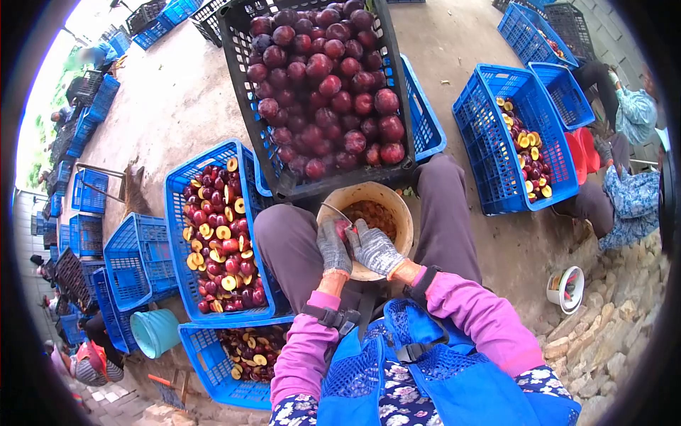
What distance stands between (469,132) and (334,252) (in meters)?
0.76

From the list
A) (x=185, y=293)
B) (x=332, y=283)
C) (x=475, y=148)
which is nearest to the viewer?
(x=332, y=283)

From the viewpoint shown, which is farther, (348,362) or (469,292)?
(469,292)

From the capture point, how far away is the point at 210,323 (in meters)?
0.53

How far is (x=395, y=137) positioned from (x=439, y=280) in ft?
0.99

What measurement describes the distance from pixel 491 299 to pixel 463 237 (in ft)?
0.48

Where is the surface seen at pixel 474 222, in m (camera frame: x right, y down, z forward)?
(0.552, 0.075, 0.810)

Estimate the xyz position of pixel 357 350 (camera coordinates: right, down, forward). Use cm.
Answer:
(1.8, 21.5, 27.1)

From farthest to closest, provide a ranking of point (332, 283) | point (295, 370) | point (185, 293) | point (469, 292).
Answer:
point (185, 293) → point (332, 283) → point (469, 292) → point (295, 370)

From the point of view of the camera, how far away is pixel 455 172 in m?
0.40

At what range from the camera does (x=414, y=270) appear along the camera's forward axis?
372 millimetres

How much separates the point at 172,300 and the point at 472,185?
5.378ft

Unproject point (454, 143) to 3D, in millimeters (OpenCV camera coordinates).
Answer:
(483, -272, 845)

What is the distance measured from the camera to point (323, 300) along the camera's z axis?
37.5 cm

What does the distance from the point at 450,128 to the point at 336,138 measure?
641 millimetres

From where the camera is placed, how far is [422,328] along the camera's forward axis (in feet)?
1.10

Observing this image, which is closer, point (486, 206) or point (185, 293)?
point (185, 293)

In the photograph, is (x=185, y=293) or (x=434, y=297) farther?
(x=185, y=293)

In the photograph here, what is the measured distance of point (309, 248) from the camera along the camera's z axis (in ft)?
1.37

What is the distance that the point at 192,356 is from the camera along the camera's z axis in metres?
0.52

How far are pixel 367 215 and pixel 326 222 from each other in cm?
40.7

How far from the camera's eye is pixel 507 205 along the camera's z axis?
0.62 meters

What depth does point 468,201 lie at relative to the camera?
0.82 m
